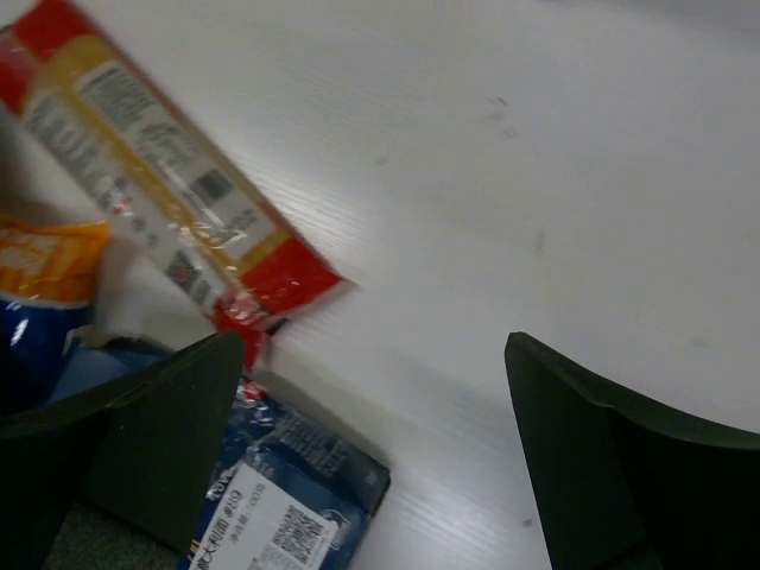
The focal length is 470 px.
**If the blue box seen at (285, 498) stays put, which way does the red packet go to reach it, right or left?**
right

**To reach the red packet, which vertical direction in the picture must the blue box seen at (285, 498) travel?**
up

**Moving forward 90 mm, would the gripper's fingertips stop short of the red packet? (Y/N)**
Y

